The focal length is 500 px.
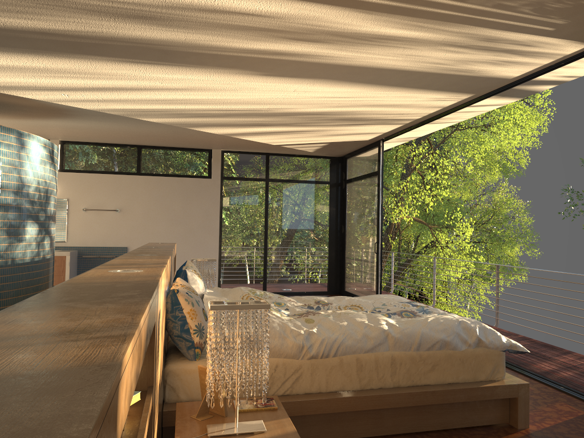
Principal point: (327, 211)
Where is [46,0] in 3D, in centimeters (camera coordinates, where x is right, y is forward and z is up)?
(-101, 181, 76)

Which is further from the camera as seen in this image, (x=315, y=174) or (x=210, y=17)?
(x=315, y=174)

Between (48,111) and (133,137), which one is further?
(133,137)

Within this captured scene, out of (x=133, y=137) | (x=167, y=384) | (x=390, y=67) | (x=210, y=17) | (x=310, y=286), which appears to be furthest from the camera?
(x=310, y=286)

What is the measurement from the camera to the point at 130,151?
322 inches

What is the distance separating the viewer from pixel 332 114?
4806 mm

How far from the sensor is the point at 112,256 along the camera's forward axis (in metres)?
7.87

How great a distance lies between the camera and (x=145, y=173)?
27.0ft

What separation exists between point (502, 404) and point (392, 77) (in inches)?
90.5

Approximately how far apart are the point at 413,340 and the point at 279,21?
74.7 inches

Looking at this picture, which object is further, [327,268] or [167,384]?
[327,268]

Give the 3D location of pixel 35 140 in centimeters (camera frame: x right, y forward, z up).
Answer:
(-184, 318, 45)

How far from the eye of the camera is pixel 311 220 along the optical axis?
899cm

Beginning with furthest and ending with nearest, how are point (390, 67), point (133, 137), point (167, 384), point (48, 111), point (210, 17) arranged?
point (133, 137) → point (48, 111) → point (390, 67) → point (167, 384) → point (210, 17)

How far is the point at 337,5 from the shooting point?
7.24 ft

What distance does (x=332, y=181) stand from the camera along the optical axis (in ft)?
29.9

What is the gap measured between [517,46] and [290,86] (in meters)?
1.52

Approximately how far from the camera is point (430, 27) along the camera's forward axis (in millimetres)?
2658

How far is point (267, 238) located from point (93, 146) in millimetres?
3144

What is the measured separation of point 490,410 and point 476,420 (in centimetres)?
10

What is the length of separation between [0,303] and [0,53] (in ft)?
4.78

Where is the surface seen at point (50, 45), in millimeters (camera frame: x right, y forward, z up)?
(-1225, 2232, 733)

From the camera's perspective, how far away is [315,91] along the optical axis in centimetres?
377
